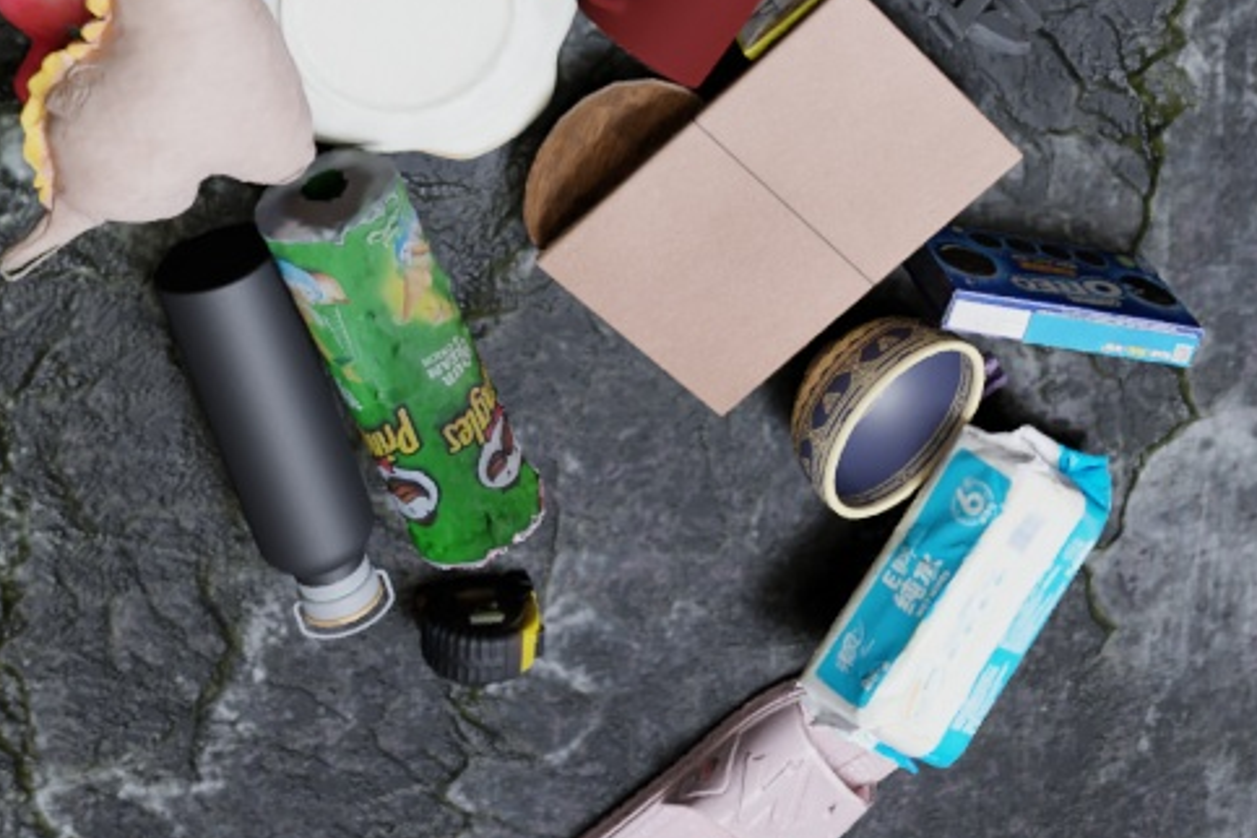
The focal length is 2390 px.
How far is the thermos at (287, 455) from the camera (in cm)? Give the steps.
Edge pixels: (197, 236), (365, 629)
Real span across the line of sight ~ 21.3 cm
Span in pixels = sqrt((365 - 197)**2 + (629 - 236)**2) = 427 px
Distance = focal length * real span / span in pixels = 2390 * 21.3 / 427 = 119.2 cm
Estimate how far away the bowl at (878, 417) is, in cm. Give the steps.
Edge pixels: (958, 335), (829, 509)
Real span across the line of sight ~ 11.5 cm
Span in pixels = sqrt((958 - 829)**2 + (509 - 335)**2) = 217 px
Distance = focal length * real span / span in pixels = 2390 * 11.5 / 217 = 126.7 cm
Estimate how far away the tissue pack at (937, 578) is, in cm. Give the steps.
Edge pixels: (1057, 441), (859, 743)
Real span across the line of sight ~ 19.9 cm
Span in pixels = sqrt((1057 - 859)**2 + (743 - 441)**2) = 361 px
Distance = focal length * real span / span in pixels = 2390 * 19.9 / 361 = 131.7 cm
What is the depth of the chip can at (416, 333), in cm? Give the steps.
Edge pixels: (313, 166), (498, 553)
Real span across the line of sight ~ 21.0 cm
Span in pixels = sqrt((498 - 313)**2 + (553 - 166)**2) = 429 px
Distance = focal length * real span / span in pixels = 2390 * 21.0 / 429 = 117.0 cm
